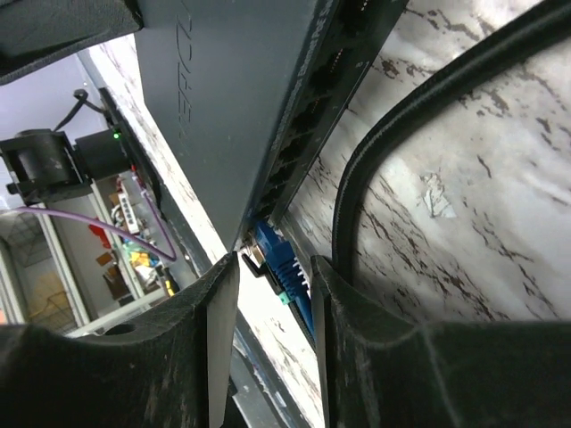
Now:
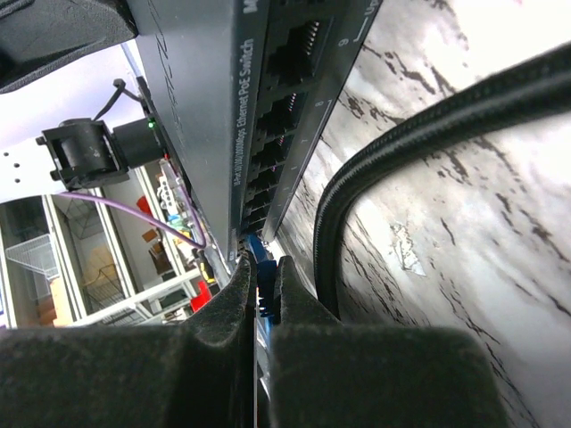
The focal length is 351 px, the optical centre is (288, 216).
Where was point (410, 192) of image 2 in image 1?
[446, 138]
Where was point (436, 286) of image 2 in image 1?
[468, 224]
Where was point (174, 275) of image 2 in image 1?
[132, 299]
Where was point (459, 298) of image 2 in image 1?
[493, 228]
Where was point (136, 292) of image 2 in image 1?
[90, 320]
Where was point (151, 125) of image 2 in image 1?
[116, 136]
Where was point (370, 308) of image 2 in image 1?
[389, 270]
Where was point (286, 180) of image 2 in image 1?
[307, 154]
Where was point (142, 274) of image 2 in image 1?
[96, 300]
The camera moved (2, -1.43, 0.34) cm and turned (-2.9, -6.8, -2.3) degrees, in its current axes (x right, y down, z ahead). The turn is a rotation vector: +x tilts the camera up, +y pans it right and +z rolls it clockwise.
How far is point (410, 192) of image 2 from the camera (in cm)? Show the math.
Same point in image 1: (446, 138)
Lens distortion: small
Corrected for the turn = (446, 138) rotated by (2.9, 6.8, 2.3) degrees = (505, 121)
Disparity in x = 505 − 410 = 95 px
Pixels from centre = 505 − 288 = 217 px
Depth = (focal length × move right − pixels from centre × move ahead) ÷ disparity = (351 × 2 − 217 × 0.34) ÷ 95 = (702 − 73.78) ÷ 95 = 628.22 ÷ 95 = 6.6 cm
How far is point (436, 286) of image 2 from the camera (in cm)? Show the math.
Same point in image 1: (468, 224)
Lens distortion: small
Corrected for the turn = (468, 224) rotated by (2.9, 6.8, 2.3) degrees = (524, 215)
Disparity in x = 524 − 436 = 88 px
Pixels from centre = 524 − 288 = 236 px
Depth = (focal length × move right − pixels from centre × move ahead) ÷ disparity = (351 × 2 − 236 × 0.34) ÷ 88 = (702 − 80.24) ÷ 88 = 621.76 ÷ 88 = 7.1 cm
